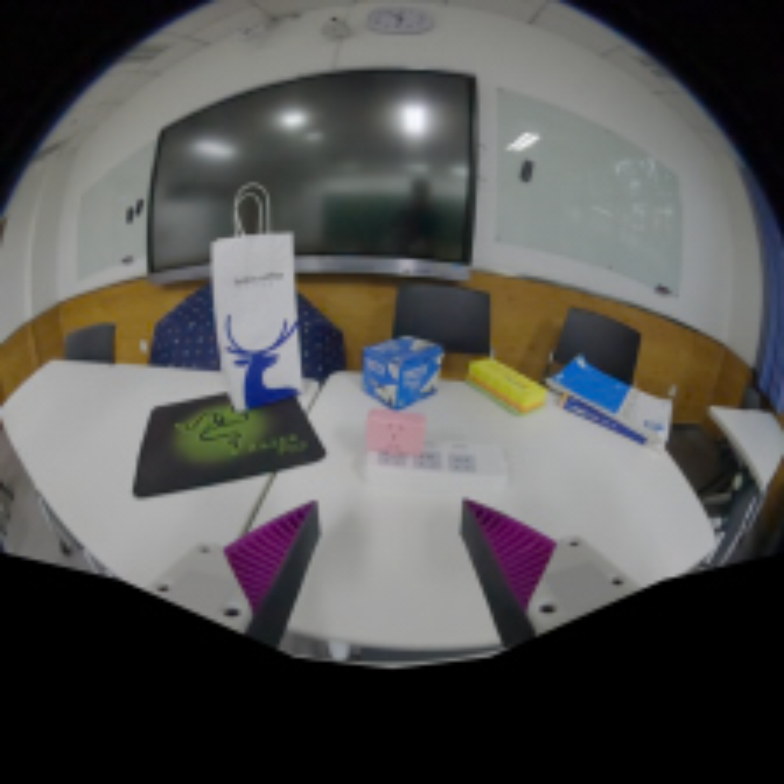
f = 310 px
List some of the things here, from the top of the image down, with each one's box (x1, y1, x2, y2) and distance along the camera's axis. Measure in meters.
1. white paper bag: [210, 182, 301, 410]; 0.404 m
2. black chair: [392, 284, 490, 357]; 1.290 m
3. black chair: [546, 308, 640, 385]; 1.188 m
4. blue white tissue package: [364, 336, 444, 410]; 0.484 m
5. yellow box: [466, 360, 546, 413]; 0.551 m
6. black green mouse pad: [133, 396, 326, 497]; 0.392 m
7. pink cube: [368, 410, 427, 455]; 0.346 m
8. white power strip: [364, 441, 508, 490]; 0.364 m

